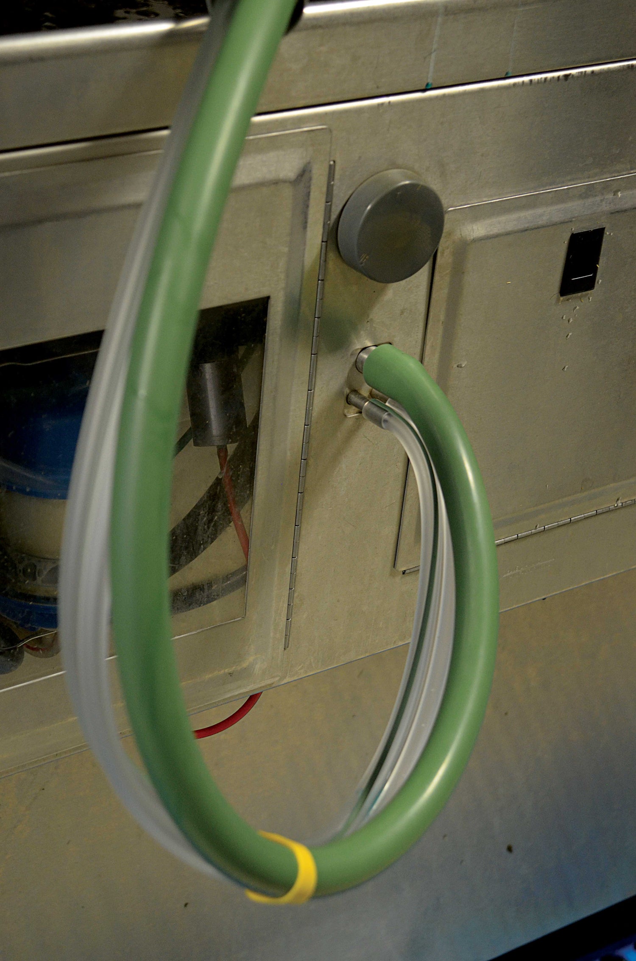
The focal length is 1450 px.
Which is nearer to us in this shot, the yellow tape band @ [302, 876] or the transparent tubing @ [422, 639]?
yellow tape band

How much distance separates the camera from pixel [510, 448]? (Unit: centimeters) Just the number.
89.1

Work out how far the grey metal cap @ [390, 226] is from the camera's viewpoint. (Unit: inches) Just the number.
28.7

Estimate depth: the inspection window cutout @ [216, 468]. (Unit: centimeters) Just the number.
79.6

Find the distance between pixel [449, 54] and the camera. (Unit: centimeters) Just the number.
72.8

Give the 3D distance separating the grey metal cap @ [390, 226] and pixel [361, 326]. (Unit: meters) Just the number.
0.071

